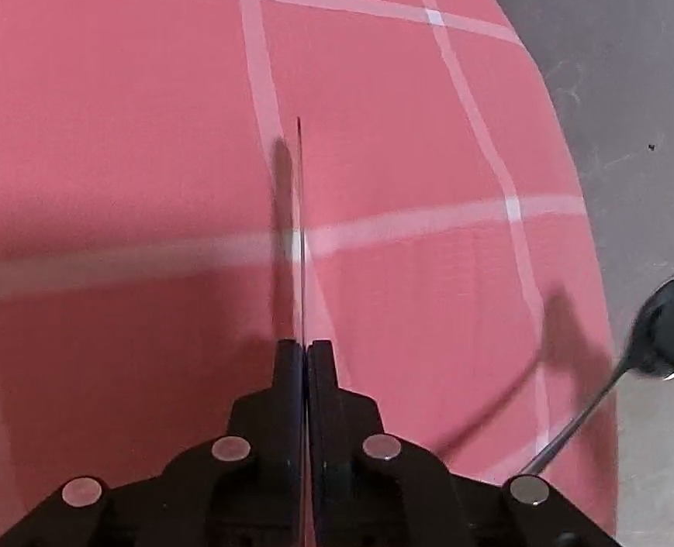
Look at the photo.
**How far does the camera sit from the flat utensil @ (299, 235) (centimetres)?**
15.9 centimeters

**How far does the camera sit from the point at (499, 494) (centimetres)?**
7.0 centimeters

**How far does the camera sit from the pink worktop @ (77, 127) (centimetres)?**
12.4 centimeters

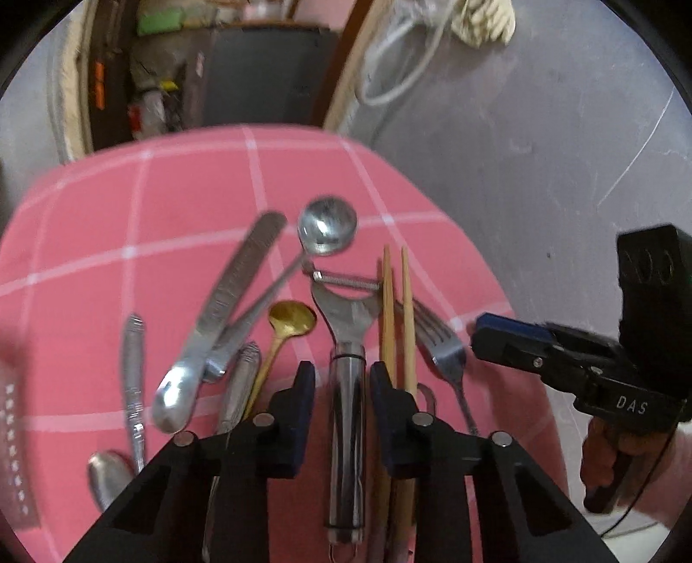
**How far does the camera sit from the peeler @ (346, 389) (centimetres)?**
12.4 centimeters

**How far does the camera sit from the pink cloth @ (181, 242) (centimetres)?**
15.5 centimeters

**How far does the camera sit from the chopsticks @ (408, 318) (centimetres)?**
15.1 centimeters

